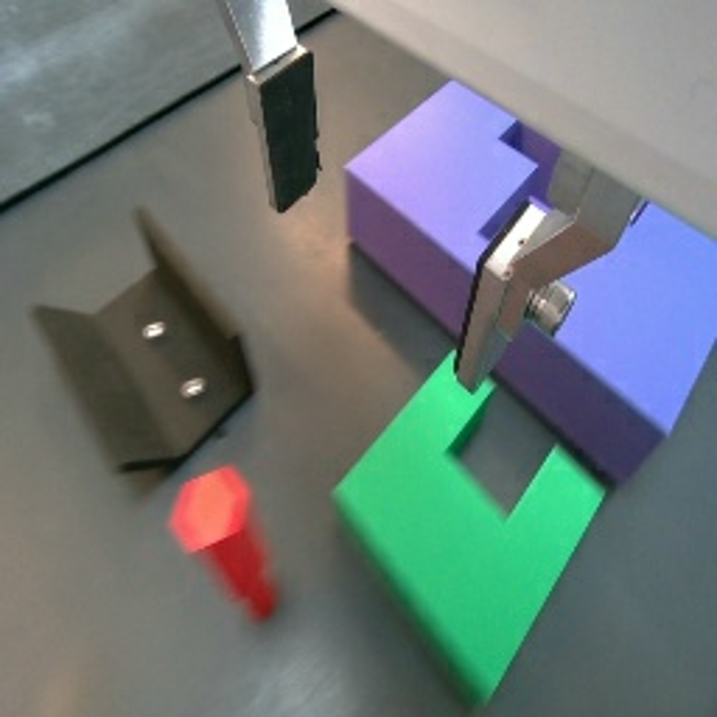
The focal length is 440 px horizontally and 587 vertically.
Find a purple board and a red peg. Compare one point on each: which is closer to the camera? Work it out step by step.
Purple board: at (427, 197), depth ≈ 29.4 cm
Red peg: at (214, 519), depth ≈ 15.0 cm
Depths: 15.0 < 29.4
Closer: red peg
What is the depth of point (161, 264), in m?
0.309
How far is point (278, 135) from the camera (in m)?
0.163
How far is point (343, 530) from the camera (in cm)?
24.9
